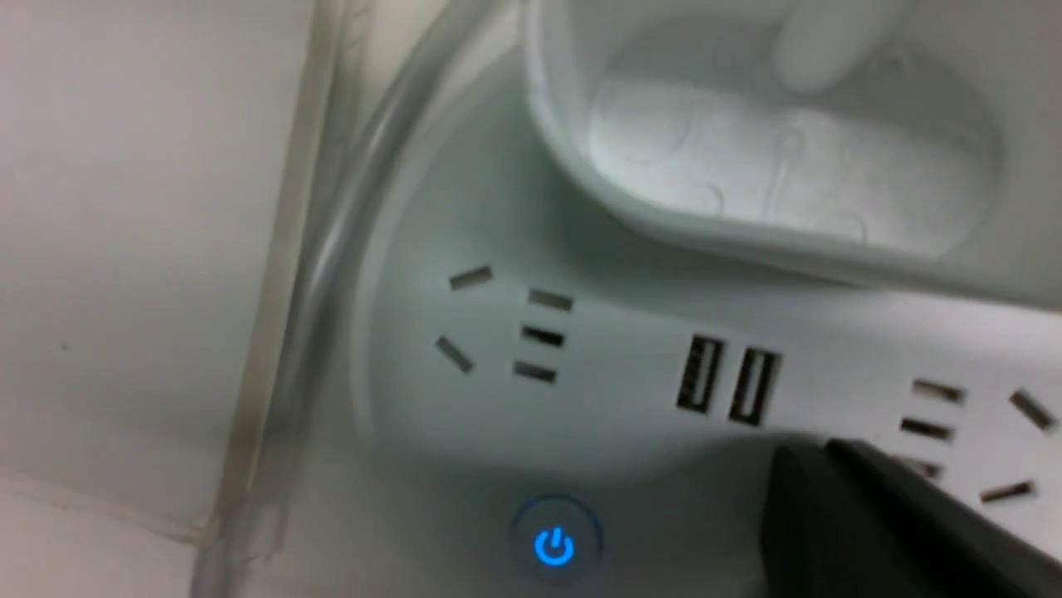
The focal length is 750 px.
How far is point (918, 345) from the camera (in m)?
0.119
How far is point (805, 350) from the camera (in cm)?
12.1
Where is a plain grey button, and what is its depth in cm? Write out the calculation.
Position in the image: (554, 538)
Endpoints: (510, 540), (601, 540)
Size in the image = 601 - 510 = 91 px
Actual size ≈ 1.6 cm
Distance from the camera = focal length × actual size / size in the image = 750 × 1.6 / 91 = 13.2 cm
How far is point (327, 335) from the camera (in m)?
0.159
